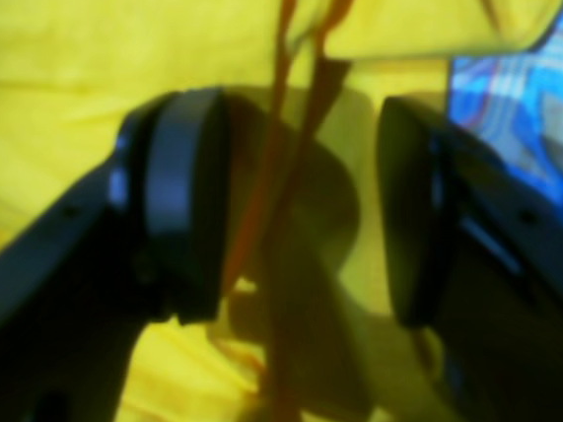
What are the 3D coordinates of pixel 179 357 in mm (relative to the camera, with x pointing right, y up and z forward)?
(-24, -34, 132)

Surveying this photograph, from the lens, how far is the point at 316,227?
0.117 m

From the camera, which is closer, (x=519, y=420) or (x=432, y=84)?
(x=519, y=420)

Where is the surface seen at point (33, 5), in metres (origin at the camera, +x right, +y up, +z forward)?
(-0.063, 0.052, 0.134)

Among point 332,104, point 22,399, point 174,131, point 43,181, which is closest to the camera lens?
point 22,399

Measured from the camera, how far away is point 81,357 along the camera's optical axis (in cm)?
7.9

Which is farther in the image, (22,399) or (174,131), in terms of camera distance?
(174,131)

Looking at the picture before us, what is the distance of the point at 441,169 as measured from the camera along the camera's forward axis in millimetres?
86

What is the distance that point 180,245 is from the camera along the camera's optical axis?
0.088m

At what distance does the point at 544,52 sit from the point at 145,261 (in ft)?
0.281

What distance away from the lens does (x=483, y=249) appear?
7.9 centimetres

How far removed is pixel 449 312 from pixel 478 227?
0.020 meters

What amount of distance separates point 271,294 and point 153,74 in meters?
0.057

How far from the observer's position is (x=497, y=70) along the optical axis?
10.8cm

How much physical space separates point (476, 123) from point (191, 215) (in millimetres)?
62

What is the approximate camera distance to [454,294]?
0.294 feet

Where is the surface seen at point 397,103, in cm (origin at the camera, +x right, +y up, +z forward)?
(2.2, 2.1, 10.1)

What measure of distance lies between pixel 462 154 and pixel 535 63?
35mm

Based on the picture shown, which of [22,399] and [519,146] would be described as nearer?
[22,399]

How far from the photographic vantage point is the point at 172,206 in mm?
86

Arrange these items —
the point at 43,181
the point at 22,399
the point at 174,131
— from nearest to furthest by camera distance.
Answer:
1. the point at 22,399
2. the point at 174,131
3. the point at 43,181

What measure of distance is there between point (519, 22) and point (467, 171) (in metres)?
0.041

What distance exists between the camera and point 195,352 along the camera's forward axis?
131 millimetres
